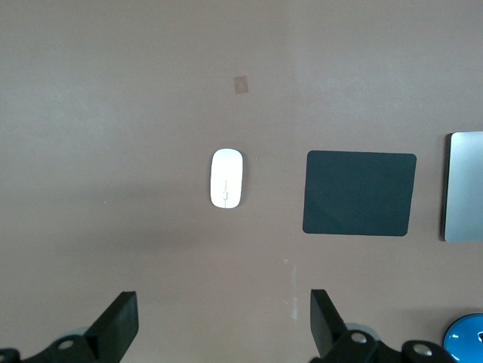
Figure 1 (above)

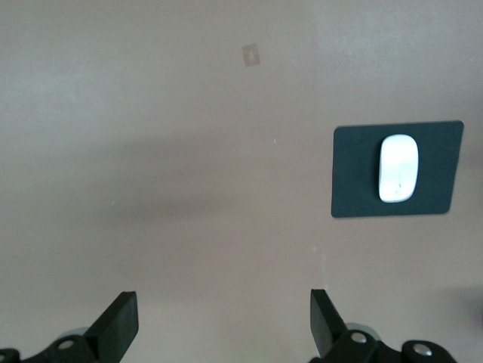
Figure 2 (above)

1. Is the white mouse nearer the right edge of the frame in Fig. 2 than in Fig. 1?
yes
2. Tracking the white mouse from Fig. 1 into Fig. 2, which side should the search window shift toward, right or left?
right
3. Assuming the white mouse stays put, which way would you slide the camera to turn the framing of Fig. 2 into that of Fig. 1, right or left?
right
